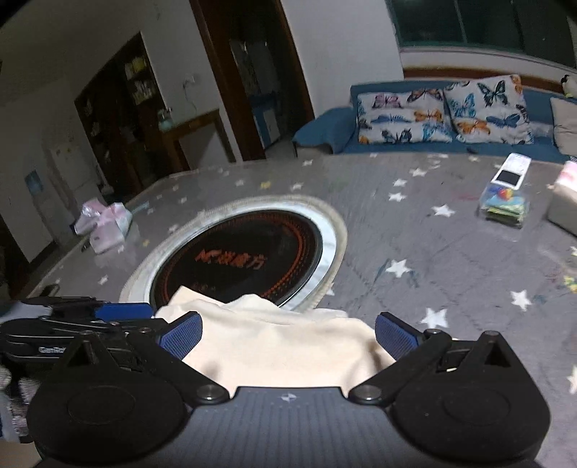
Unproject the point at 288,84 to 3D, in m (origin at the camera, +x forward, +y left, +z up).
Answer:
(3.299, -0.013, 2.349)

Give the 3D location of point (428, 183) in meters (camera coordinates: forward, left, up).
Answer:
(0.359, -0.214, 0.101)

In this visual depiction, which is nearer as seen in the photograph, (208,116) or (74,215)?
(208,116)

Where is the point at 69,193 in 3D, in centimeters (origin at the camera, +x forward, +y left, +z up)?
(304.0, 336.3, 86.2)

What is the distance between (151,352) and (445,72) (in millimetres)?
2372

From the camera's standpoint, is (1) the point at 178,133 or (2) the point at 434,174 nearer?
(2) the point at 434,174

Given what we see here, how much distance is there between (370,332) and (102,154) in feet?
15.841

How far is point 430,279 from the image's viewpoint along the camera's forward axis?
0.220 metres

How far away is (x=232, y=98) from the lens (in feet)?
7.508

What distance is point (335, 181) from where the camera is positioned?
438 millimetres

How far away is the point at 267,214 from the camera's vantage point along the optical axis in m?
0.410

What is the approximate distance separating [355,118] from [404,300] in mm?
1769

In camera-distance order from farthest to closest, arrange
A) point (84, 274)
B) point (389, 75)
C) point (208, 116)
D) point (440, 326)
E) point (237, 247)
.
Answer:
1. point (208, 116)
2. point (389, 75)
3. point (84, 274)
4. point (237, 247)
5. point (440, 326)

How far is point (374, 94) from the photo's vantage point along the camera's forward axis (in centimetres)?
157.6

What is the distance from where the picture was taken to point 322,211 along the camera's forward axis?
0.370 metres

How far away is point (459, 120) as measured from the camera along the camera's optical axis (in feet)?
4.343

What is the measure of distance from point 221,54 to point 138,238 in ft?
7.976

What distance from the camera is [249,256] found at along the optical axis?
33.5 centimetres

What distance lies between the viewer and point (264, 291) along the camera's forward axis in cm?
27.7

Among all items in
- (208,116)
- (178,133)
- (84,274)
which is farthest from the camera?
(208,116)

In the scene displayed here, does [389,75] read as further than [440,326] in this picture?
Yes

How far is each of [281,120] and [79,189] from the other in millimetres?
3308

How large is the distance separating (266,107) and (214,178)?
3.055 m
